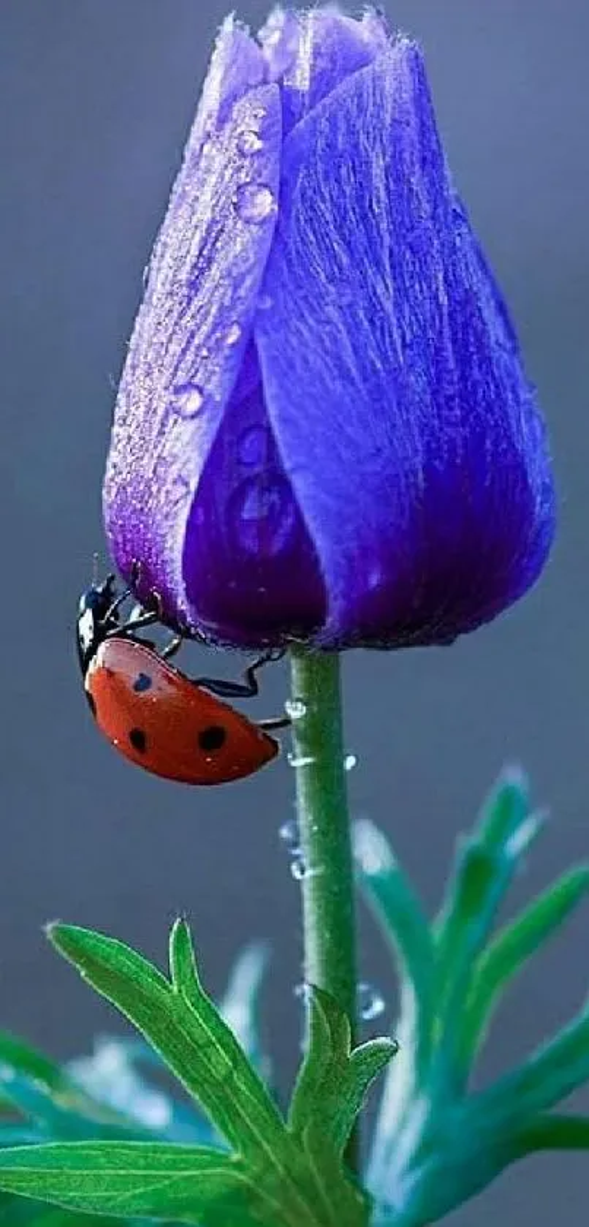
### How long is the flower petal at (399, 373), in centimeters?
1.8 cm

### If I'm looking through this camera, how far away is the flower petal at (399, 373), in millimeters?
103 mm

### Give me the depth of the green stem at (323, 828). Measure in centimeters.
11.0 cm

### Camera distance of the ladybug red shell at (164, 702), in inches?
4.6 in

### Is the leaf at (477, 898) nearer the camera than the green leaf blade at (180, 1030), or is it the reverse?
The green leaf blade

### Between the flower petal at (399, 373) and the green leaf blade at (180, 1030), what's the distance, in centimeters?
2.2 cm

